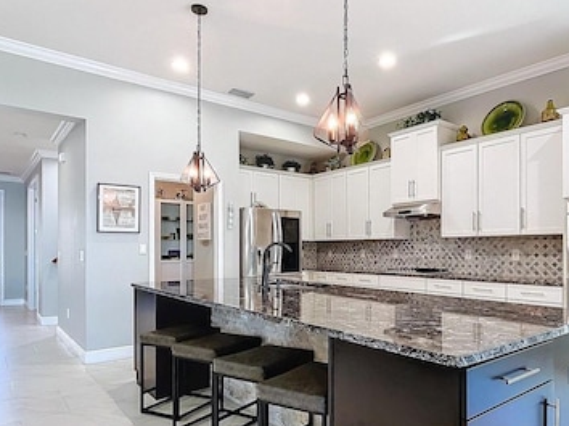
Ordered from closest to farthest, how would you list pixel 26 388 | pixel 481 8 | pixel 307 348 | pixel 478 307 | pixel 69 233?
pixel 478 307 → pixel 307 348 → pixel 481 8 → pixel 26 388 → pixel 69 233

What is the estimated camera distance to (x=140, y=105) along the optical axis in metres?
5.23

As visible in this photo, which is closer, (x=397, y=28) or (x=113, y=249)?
(x=397, y=28)

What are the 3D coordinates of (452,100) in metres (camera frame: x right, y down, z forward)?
(2.04, -1.34, 5.21)

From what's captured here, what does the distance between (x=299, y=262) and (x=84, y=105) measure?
348cm

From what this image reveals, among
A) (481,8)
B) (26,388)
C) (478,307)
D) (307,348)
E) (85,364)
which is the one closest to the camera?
(478,307)

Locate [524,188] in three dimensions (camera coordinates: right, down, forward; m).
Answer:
(2.30, -0.23, 3.99)

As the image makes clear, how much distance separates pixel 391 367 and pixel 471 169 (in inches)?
145

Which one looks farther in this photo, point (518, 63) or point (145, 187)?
point (145, 187)

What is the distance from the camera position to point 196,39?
4.25 metres

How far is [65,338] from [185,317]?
315 cm

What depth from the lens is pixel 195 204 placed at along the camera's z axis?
19.7ft

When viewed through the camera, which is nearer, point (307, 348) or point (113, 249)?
point (307, 348)

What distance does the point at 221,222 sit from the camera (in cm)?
569

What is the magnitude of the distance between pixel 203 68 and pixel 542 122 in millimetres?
3420

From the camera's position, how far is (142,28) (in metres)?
4.11

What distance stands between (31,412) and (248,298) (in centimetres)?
204

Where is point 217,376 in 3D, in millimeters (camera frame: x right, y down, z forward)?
(-341, 887, 2427)

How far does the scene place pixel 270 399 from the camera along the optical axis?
188cm

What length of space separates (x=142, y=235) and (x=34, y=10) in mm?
2218

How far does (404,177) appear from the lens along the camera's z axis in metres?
5.26

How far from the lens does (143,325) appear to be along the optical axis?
12.2 feet

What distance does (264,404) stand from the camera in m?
1.95
